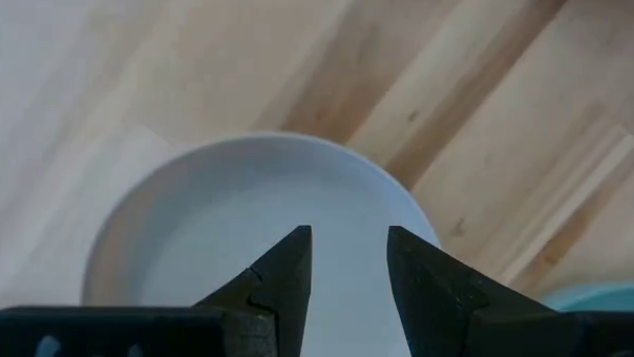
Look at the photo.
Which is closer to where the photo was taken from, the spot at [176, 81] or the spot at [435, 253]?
spot at [435, 253]

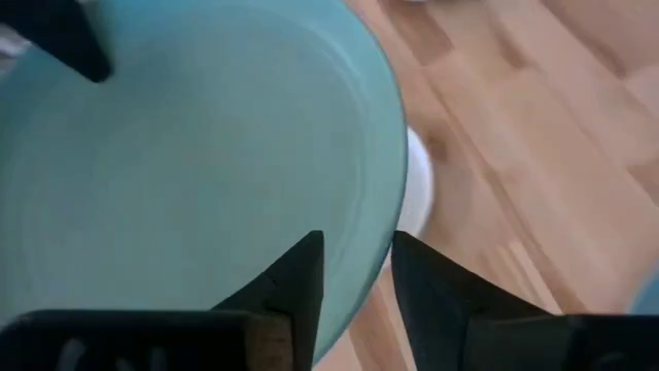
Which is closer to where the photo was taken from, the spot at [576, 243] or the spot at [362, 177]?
spot at [362, 177]

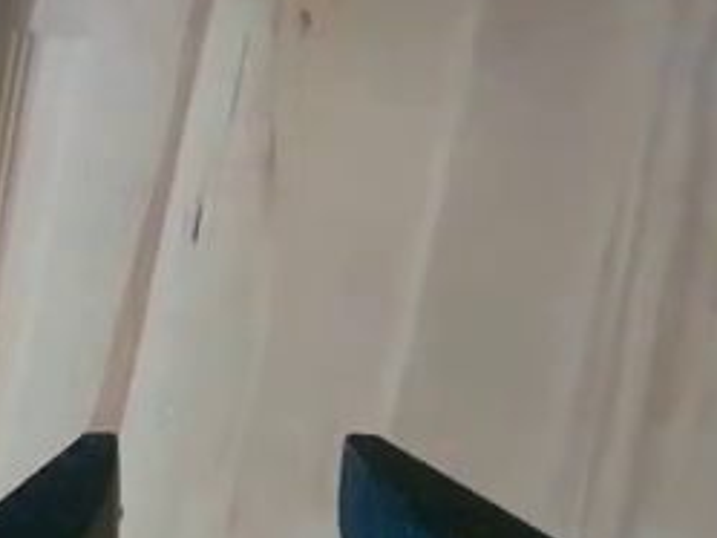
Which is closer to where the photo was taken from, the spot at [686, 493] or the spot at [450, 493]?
spot at [450, 493]

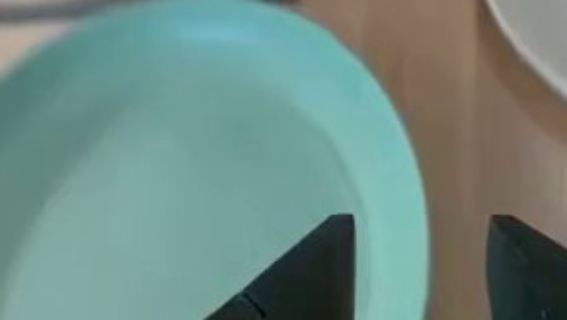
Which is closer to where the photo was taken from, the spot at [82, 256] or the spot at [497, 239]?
spot at [497, 239]

